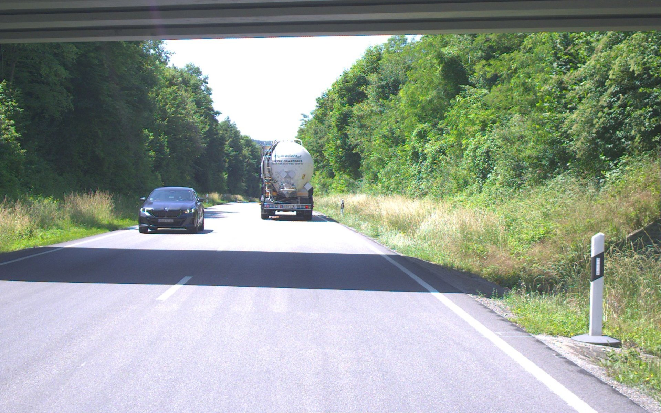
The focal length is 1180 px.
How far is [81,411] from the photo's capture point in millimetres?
7933

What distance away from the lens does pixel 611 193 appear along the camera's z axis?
27.5 meters

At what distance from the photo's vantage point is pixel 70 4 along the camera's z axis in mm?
22201

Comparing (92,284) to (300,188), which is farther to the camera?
(300,188)

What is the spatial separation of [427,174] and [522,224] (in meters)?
35.3

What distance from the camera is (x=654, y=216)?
25.9m

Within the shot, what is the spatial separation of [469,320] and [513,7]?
10.2 m

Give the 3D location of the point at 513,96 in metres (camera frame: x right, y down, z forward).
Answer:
(7.42, -4.22, 47.20)

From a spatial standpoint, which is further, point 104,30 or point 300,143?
point 300,143

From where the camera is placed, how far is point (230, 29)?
26.0m

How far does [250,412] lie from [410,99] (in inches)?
2754

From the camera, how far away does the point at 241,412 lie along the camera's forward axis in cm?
792

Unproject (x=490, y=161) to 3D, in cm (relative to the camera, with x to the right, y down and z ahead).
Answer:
(661, -165, 4802)

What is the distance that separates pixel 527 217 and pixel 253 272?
546 inches

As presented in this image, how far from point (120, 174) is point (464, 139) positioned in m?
24.7

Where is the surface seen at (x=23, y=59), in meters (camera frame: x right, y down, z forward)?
(-13.75, -6.39, 53.20)

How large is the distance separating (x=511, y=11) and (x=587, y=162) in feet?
38.9

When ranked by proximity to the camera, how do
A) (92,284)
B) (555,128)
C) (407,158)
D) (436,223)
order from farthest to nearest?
(407,158) → (555,128) → (436,223) → (92,284)

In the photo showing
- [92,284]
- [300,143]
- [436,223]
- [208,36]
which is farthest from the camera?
[300,143]

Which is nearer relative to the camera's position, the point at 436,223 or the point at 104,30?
the point at 104,30

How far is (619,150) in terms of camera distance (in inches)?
1244

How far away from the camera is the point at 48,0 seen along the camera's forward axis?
72.4 feet

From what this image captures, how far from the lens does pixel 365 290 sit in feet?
56.6
